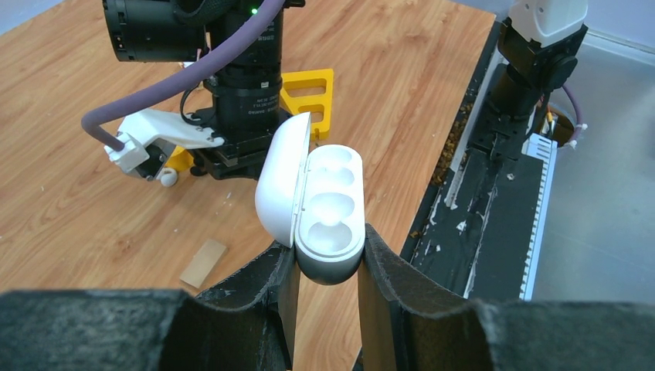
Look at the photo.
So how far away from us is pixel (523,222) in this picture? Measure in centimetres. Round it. 40 cm
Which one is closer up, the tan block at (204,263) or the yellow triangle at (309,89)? the tan block
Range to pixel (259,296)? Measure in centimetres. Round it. 7 cm
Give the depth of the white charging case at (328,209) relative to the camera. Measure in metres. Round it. 0.12 m
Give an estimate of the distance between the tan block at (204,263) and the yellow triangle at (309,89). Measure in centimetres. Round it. 29 cm
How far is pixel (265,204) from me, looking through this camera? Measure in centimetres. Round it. 10 cm
